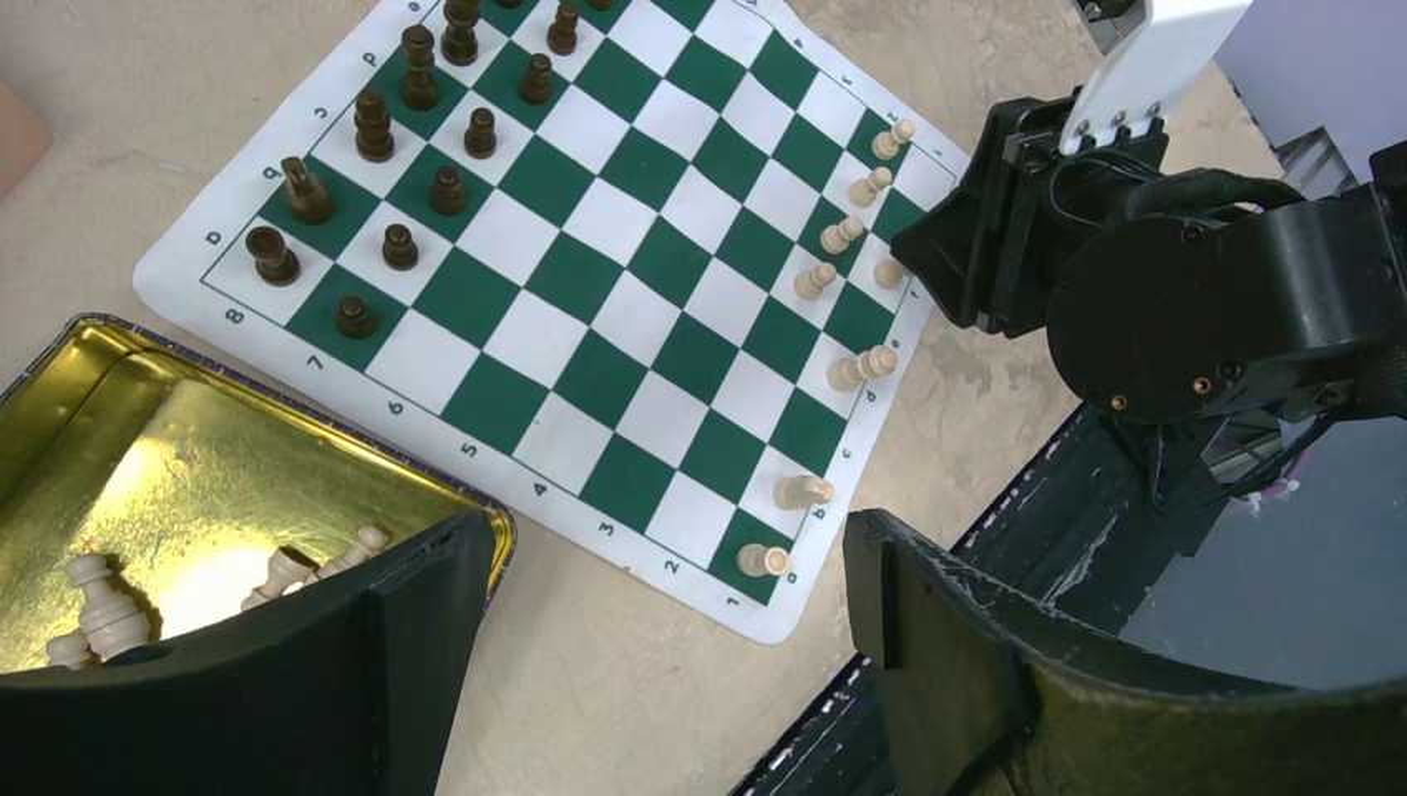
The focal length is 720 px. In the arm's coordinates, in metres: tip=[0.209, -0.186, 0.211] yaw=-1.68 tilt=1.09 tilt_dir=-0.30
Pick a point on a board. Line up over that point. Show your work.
Board: at (598, 352)
Where the gripper would land: (549, 550)
Gap right in the image ≈ 0.018 m
Gap up in the image ≈ 0.095 m
Image right, in the arm's axes = (cos(yaw), sin(yaw)) = (cos(-1.68), sin(-1.68)) = (-0.109, -0.994)
Image up, in the arm's axes = (-sin(yaw), cos(yaw)) = (0.994, -0.109)
Move = gap right × image right + gap up × image up = 0.018 × (-0.109, -0.994) + 0.095 × (0.994, -0.109) = (0.092, -0.028) m
New position = tip + move = (0.209, -0.186) + (0.092, -0.028) = (0.301, -0.214) m
Length of the move = √(0.092² + (-0.028)²) = 0.096 m
Lined up already (within 0.02 m)? 0.096 ≥ 0.02, so no
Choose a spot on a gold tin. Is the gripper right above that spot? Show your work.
Gold tin: at (173, 471)
Where the gripper would land: (549, 550)
Gap right in the image ≈ -0.149 m
Gap up in the image ≈ 0.028 m
Image right, in the arm's axes = (cos(yaw), sin(yaw)) = (cos(-1.68), sin(-1.68)) = (-0.109, -0.994)
Image up, in the arm's axes = (-sin(yaw), cos(yaw)) = (0.994, -0.109)
Move = gap right × image right + gap up × image up = -0.149 × (-0.109, -0.994) + 0.028 × (0.994, -0.109) = (0.044, 0.145) m
New position = tip + move = (0.209, -0.186) + (0.044, 0.145) = (0.253, -0.041) m
Length of the move = √(0.044² + 0.145²) = 0.152 m
Lined up (within 0.02 m)? 0.152 ≥ 0.02, so no
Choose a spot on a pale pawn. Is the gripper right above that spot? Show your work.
Pale pawn: at (851, 372)
Where the gripper would land: (549, 550)
Gap right in the image ≈ 0.153 m
Gap up in the image ≈ 0.095 m
Image right, in the arm's axes = (cos(yaw), sin(yaw)) = (cos(-1.68), sin(-1.68)) = (-0.109, -0.994)
Image up, in the arm's axes = (-sin(yaw), cos(yaw)) = (0.994, -0.109)
Move = gap right × image right + gap up × image up = 0.153 × (-0.109, -0.994) + 0.095 × (0.994, -0.109) = (0.078, -0.162) m
New position = tip + move = (0.209, -0.186) + (0.078, -0.162) = (0.287, -0.348) m
Length of the move = √(0.078² + (-0.162)²) = 0.180 m
Lined up (within 0.02 m)? 0.180 ≥ 0.02, so no
